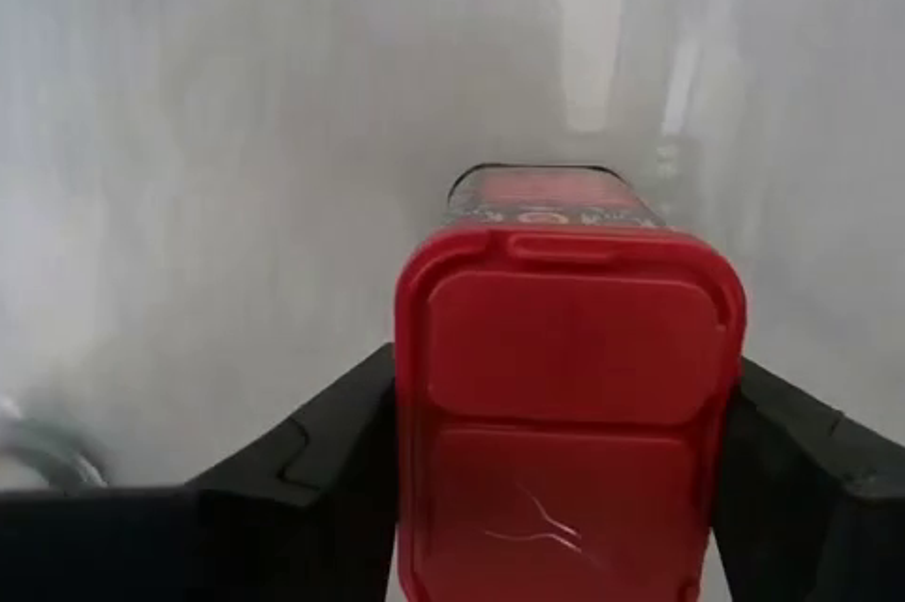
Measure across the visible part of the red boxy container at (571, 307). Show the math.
Real span ~ 4.5 cm
Edge pixels: (397, 383), (732, 383)
Span in pixels = 732 - 397 = 335 px
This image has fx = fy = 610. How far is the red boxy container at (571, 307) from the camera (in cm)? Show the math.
Depth = focal length * real span / span in pixels = 610 * 4.5 / 335 = 8.2 cm
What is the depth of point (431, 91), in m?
0.155
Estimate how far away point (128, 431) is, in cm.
18.8
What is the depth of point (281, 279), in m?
0.172
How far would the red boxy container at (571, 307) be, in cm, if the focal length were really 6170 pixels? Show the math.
Depth = focal length * real span / span in pixels = 6170 * 4.5 / 335 = 82.9 cm
